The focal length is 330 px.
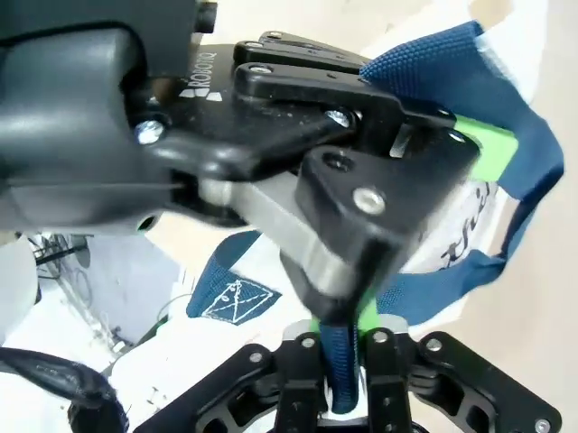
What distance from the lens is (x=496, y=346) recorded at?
28.2cm

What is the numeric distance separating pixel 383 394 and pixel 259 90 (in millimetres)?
85

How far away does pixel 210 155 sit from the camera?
65 millimetres

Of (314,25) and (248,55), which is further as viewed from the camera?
(314,25)

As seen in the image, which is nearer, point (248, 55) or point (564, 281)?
point (248, 55)

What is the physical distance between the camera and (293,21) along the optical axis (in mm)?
361

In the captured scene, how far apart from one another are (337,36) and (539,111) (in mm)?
237

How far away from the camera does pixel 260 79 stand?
78mm

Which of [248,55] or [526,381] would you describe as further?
[526,381]

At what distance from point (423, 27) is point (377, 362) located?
0.338 m

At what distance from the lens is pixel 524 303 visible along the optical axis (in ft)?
0.863

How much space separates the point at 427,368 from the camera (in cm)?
8.9

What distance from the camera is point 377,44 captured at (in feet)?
1.027

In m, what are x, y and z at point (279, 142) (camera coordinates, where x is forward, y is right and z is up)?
(0.071, -0.001, 0.018)

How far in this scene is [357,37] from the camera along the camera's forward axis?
32.4 centimetres

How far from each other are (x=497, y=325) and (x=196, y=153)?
341mm

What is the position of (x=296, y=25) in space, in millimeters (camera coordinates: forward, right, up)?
(359, 15, 251)
